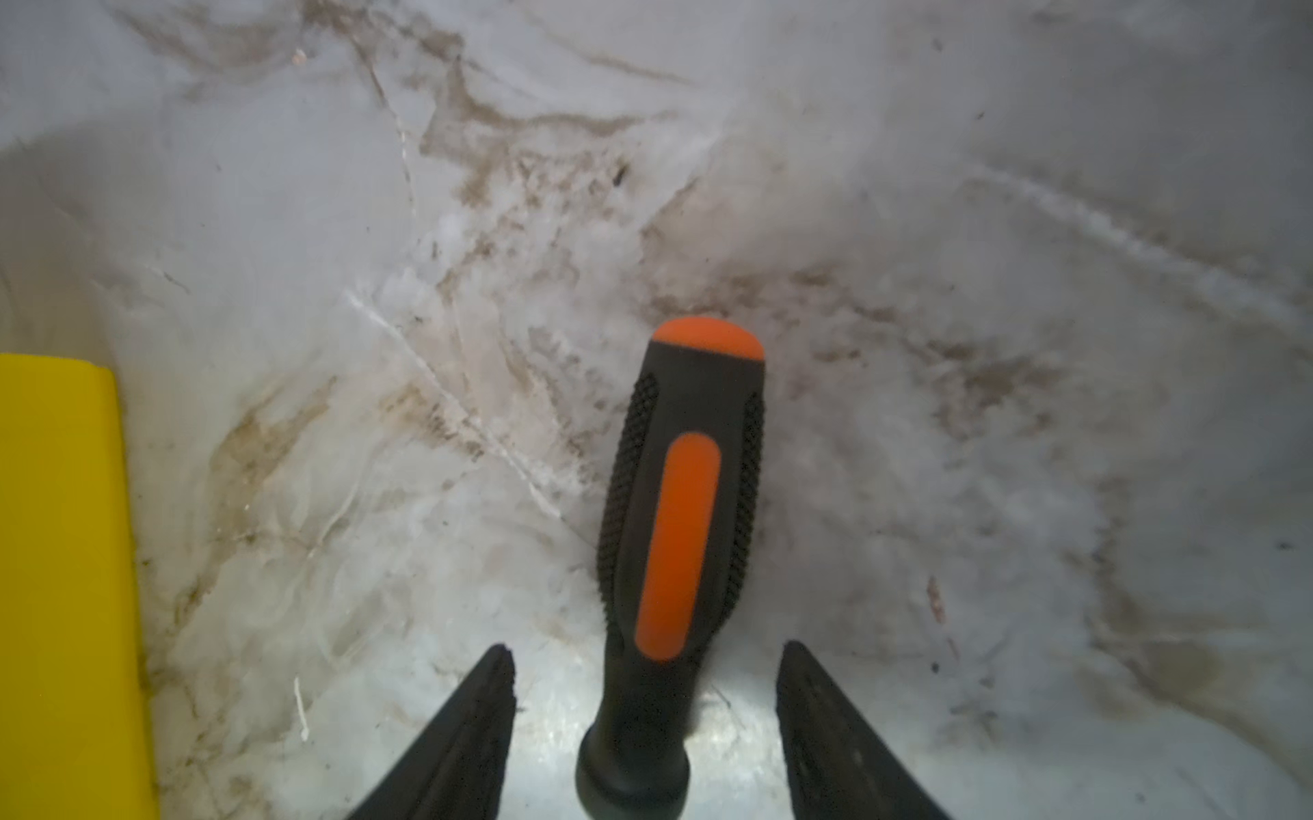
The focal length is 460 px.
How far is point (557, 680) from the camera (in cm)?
11.8
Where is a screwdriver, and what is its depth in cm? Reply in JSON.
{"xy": [682, 511], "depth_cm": 7.9}
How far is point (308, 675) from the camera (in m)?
0.138
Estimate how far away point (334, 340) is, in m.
0.134
